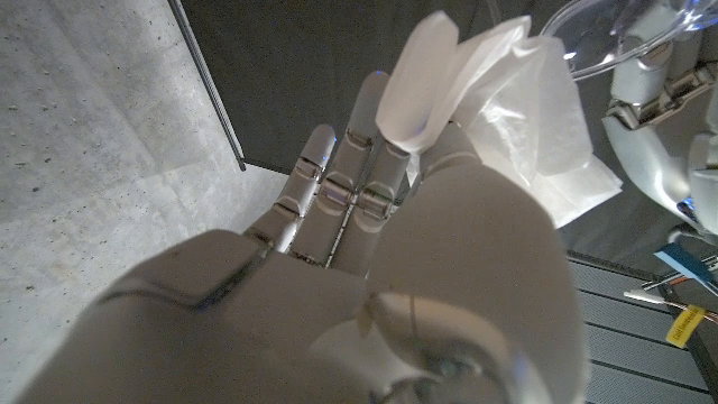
Query: What is the depth separation between the spot at <367, 42> and the spot at <265, 164>, the farther of the two? Use a full sentence.
Result: Seen from the camera, the spot at <265, 164> lies further off than the spot at <367, 42> by about 15.8 inches.
Query: How far from the camera would you say the spot at <155, 127> is? Use a full sentence.
Result: The scene depth at the spot at <155, 127> is 27.0 inches.
Query: How far are the spot at <265, 164> and the spot at <415, 124> from each other? Use a full sentence.
Result: The 3D distance between the spot at <265, 164> and the spot at <415, 124> comes to 37.2 inches.
Query: Next: the spot at <84, 19> or the spot at <654, 327>, which is closer to the camera? Use a full sentence.
Result: Measured from the camera, the closer of the spot at <84, 19> and the spot at <654, 327> is the spot at <84, 19>.
Query: which is nearer, the spot at <415, 124> or the spot at <198, 125>
Use a full sentence.
Result: Measured from the camera, the closer of the spot at <415, 124> and the spot at <198, 125> is the spot at <415, 124>.
Query: How far apart are the spot at <654, 327> and the spot at <155, 127> in real space, point to point? Use a full sentence.
Result: The segment joining the spot at <654, 327> and the spot at <155, 127> has a length of 90.3 inches.
